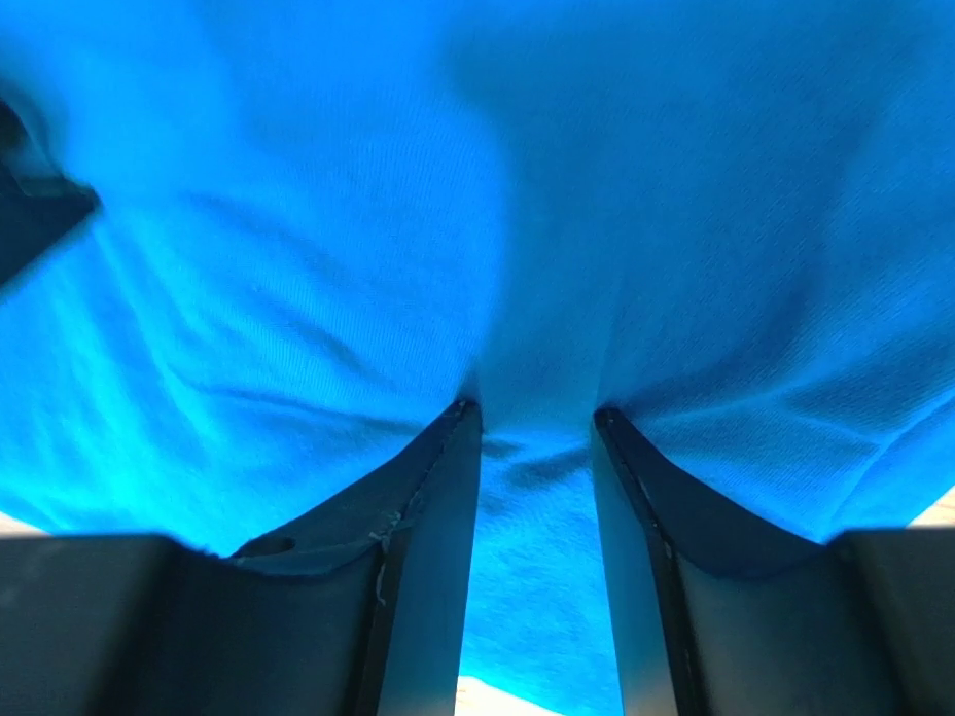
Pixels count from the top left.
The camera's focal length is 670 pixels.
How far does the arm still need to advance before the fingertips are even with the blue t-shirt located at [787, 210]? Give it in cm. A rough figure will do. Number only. 1
